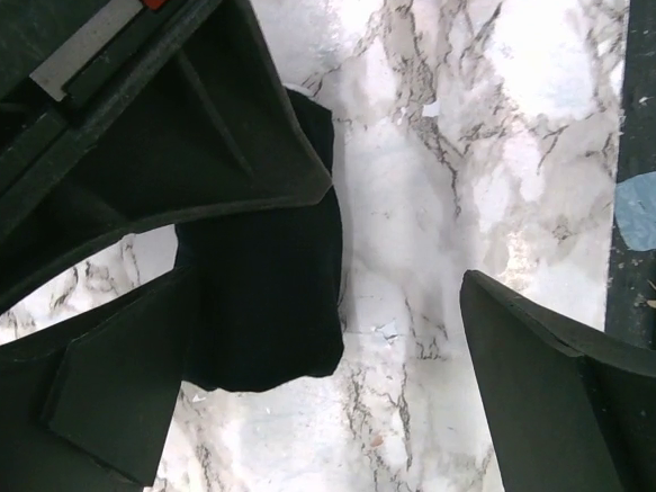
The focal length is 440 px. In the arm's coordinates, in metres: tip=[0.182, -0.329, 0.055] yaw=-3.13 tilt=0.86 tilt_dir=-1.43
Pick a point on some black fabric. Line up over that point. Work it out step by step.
Black fabric: at (269, 266)
Spot straight below the gripper: (332, 278)
Gap right in the image ~ -0.019 m
Gap up in the image ~ 0.006 m
Image right, in the arm's axes = (cos(yaw), sin(yaw)) = (cos(-3.13), sin(-3.13)) = (-1.000, -0.012)
Image up, in the arm's axes = (-sin(yaw), cos(yaw)) = (0.012, -1.000)
Move = gap right * image right + gap up * image up = -0.019 * (-1.000, -0.012) + 0.006 * (0.012, -1.000) = (0.019, -0.006) m
New position = tip + move = (0.182, -0.329) + (0.019, -0.006) = (0.201, -0.335) m
Distance to move = sqrt(0.019**2 + (-0.006)**2) = 0.01992 m
Lined up before the move (within 0.02 m)? 0.01992 < 0.02, so yes
